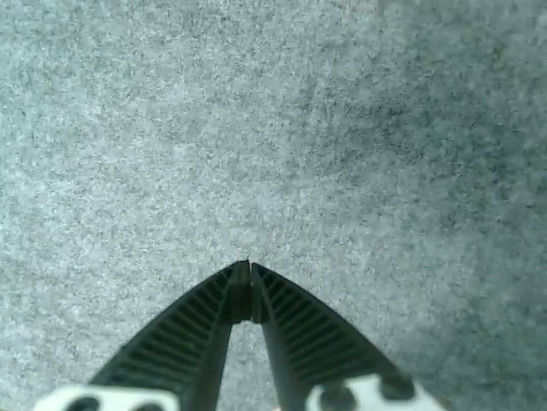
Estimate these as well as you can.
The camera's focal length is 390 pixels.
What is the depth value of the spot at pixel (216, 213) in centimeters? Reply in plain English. Depth: 20.8 centimeters.
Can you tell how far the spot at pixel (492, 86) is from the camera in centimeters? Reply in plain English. Estimated at 18.5 centimeters.
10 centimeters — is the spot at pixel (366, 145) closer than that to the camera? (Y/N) N.
